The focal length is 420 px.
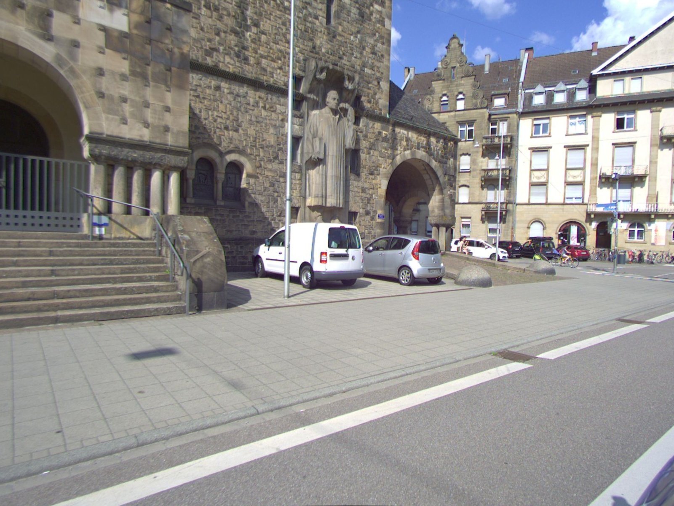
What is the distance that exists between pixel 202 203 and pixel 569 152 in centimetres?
4210

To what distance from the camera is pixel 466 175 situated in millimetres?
48382

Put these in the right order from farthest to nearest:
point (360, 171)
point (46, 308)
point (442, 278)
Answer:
point (360, 171)
point (442, 278)
point (46, 308)

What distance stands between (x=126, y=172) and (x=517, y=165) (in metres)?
44.4

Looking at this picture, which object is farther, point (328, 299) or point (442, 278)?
point (442, 278)

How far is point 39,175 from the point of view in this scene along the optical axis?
9.48m

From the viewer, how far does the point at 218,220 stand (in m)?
14.7

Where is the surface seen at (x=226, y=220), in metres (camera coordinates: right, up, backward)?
(-3.91, 1.10, -14.98)

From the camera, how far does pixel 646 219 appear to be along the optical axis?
4030 centimetres

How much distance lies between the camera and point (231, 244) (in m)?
15.0

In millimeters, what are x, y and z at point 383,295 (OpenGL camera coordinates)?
(1211, -1077, -10904)

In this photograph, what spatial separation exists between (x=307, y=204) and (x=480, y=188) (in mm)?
35859

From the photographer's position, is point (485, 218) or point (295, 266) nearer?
point (295, 266)

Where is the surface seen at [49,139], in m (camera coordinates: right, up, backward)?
(-7.59, 2.89, -11.32)

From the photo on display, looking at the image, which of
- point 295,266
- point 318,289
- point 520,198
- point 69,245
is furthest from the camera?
point 520,198

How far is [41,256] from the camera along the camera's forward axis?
821 centimetres

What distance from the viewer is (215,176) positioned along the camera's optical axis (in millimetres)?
14835

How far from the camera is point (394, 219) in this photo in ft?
82.9

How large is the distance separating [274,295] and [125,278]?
10.9ft

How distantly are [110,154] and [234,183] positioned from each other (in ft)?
20.3

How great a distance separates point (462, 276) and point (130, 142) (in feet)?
34.6

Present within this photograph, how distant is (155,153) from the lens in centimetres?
999

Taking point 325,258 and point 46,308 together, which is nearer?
point 46,308
